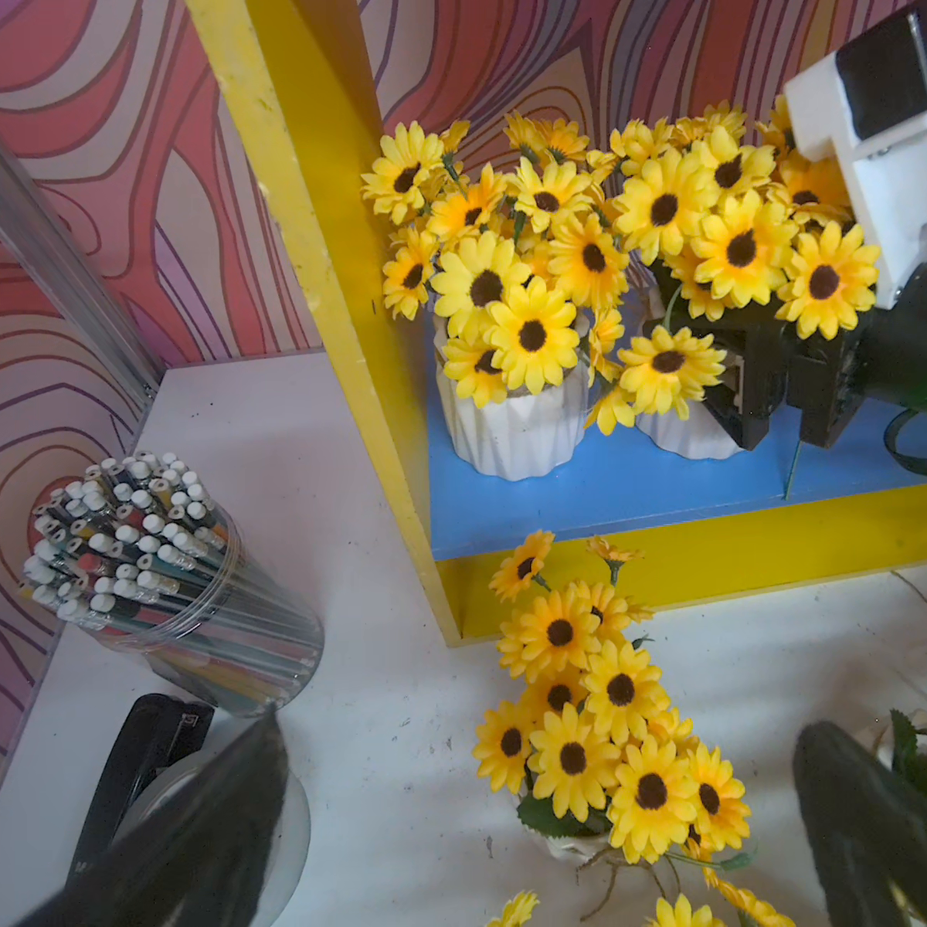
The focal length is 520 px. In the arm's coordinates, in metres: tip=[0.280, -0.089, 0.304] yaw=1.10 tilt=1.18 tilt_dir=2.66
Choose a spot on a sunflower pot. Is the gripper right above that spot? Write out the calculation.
Sunflower pot: at (515, 439)
Spot straight below the gripper: (530, 878)
Error right in the picture: about -0.010 m
Error up in the picture: about 0.169 m
Picture right, in the arm's axes = (cos(yaw), sin(yaw)) = (cos(1.10), sin(1.10)) = (0.454, 0.891)
Picture up, in the arm's axes = (-sin(yaw), cos(yaw)) = (-0.891, 0.454)
Move = error right * picture right + error up * picture up = -0.010 * (0.454, 0.891) + 0.169 * (-0.891, 0.454) = (-0.155, 0.068) m
New position = tip + move = (0.280, -0.089) + (-0.155, 0.068) = (0.125, -0.021) m
Distance to move = sqrt((-0.155)^2 + 0.068^2) = 0.169 m
Lined up (within 0.02 m)? 0.169 >= 0.02, so no
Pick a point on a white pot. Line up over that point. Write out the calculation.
White pot: at (696, 439)
Spot straight below the gripper: (530, 878)
Error right in the picture: about 0.096 m
Error up in the picture: about 0.184 m
Picture right, in the arm's axes = (cos(yaw), sin(yaw)) = (cos(1.10), sin(1.10)) = (0.454, 0.891)
Picture up, in the arm's axes = (-sin(yaw), cos(yaw)) = (-0.891, 0.454)
Move = error right * picture right + error up * picture up = 0.096 * (0.454, 0.891) + 0.184 * (-0.891, 0.454) = (-0.120, 0.169) m
New position = tip + move = (0.280, -0.089) + (-0.120, 0.169) = (0.160, 0.080) m
Distance to move = sqrt((-0.120)^2 + 0.169^2) = 0.207 m
Already lined up (within 0.02 m)? 0.207 >= 0.02, so no
